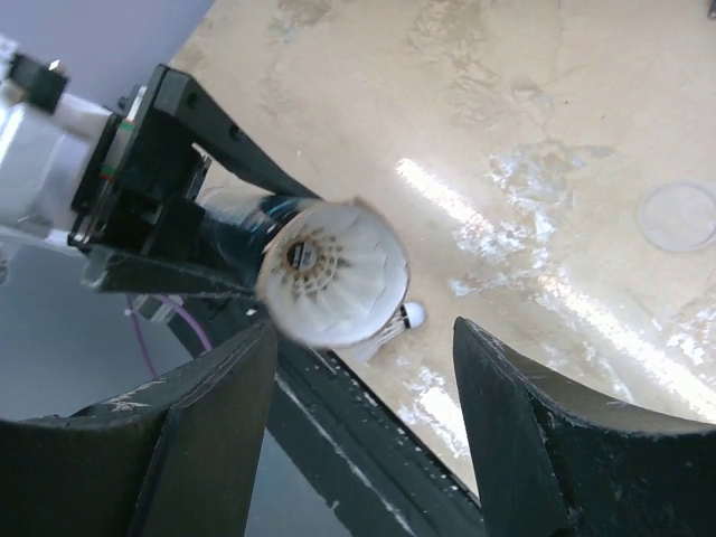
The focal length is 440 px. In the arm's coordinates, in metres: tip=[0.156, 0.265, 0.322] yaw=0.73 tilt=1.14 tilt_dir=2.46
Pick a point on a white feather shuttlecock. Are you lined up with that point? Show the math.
White feather shuttlecock: at (333, 276)
Where the gripper would land if it went straight down: (472, 362)
Error right in the image ~ -0.027 m
Error up in the image ~ 0.028 m
Image right, in the arm's axes = (cos(yaw), sin(yaw)) = (cos(0.73), sin(0.73)) = (0.745, 0.667)
Image up, in the arm's axes = (-sin(yaw), cos(yaw)) = (-0.667, 0.745)
Move = error right * image right + error up * image up = -0.027 * (0.745, 0.667) + 0.028 * (-0.667, 0.745) = (-0.039, 0.003) m
Target = tip + move = (0.156, 0.265) + (-0.039, 0.003) = (0.117, 0.268) m
Distance to move = sqrt((-0.039)**2 + 0.003**2) = 0.039 m
Lined up (within 0.02 m)? 0.039 >= 0.02, so no
